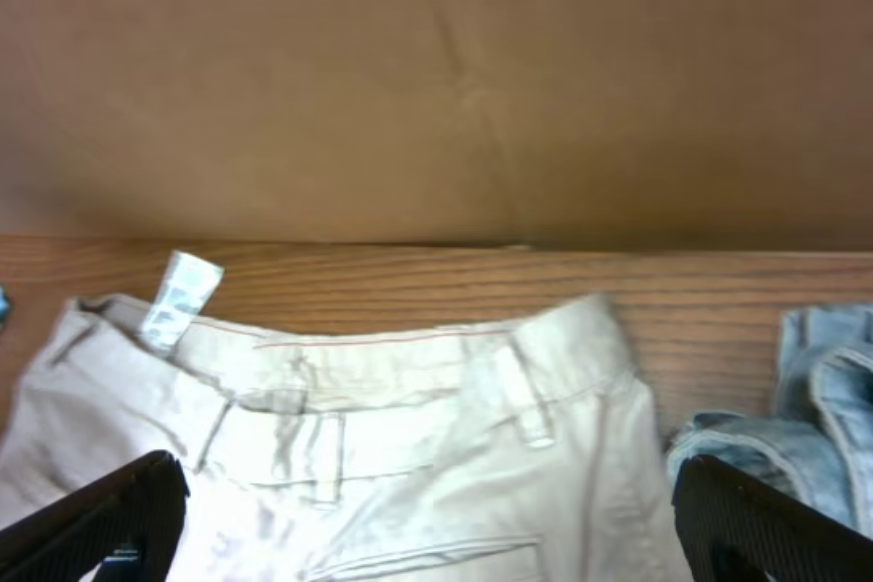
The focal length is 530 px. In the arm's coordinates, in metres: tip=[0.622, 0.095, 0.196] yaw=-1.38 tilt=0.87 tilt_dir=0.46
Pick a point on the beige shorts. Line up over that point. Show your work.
Beige shorts: pixel (430, 453)
Spot straight below the gripper: (546, 500)
Error right in the image ≈ -0.062 m
Error up in the image ≈ 0.025 m
Image right, in the arm's axes = (cos(yaw), sin(yaw)) = (cos(-1.38), sin(-1.38)) = (0.190, -0.982)
Image up, in the arm's axes = (-sin(yaw), cos(yaw)) = (0.982, 0.190)
Move = error right * image right + error up * image up = -0.062 * (0.190, -0.982) + 0.025 * (0.982, 0.190) = (0.013, 0.066) m
Goal = tip + move = (0.622, 0.095) + (0.013, 0.066) = (0.635, 0.161) m
Distance to move = sqrt(0.013^2 + 0.066^2) = 0.067 m
Lined up before the move (within 0.02 m)? 0.067 >= 0.02, so no
